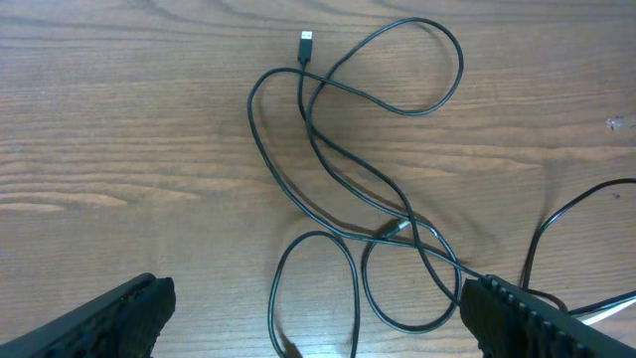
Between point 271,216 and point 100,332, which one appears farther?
point 271,216

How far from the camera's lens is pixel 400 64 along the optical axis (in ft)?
1.27

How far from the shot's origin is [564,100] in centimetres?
38.6

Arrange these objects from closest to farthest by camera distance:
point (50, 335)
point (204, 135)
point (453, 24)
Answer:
1. point (50, 335)
2. point (204, 135)
3. point (453, 24)

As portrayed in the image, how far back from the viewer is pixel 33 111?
34.5cm

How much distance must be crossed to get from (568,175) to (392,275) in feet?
0.77

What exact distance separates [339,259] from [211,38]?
0.967 ft

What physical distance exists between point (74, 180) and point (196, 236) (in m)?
0.14

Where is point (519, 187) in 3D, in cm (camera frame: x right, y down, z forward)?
(21.9, 0.9, 35.3)

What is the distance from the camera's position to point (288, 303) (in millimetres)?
308

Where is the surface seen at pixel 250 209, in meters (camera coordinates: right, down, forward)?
(-0.071, 0.030, 0.330)

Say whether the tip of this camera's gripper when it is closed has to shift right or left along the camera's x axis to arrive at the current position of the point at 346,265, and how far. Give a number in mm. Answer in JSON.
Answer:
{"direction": "right", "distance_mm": 27}

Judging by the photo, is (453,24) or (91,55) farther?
(453,24)

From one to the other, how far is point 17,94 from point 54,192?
0.410ft

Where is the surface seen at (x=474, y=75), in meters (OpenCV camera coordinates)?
(0.187, -0.127, 0.389)

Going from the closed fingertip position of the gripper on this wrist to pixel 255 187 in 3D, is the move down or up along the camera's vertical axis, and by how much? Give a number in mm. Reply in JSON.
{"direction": "up", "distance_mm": 25}

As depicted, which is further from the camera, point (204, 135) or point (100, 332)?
point (204, 135)

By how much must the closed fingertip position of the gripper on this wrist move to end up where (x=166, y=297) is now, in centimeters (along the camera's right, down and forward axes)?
(-4.3, 0.0, -0.4)

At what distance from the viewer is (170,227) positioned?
0.32 metres

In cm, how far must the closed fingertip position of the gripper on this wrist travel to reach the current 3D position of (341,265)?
23.2

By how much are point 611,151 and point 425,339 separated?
30.9 cm

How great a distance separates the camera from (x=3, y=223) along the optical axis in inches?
12.31

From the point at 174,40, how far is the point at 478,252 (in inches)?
16.33

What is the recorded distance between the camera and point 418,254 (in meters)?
0.33

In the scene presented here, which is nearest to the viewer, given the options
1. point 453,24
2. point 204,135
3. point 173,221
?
point 173,221

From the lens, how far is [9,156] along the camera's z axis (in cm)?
33.1

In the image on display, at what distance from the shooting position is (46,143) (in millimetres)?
337
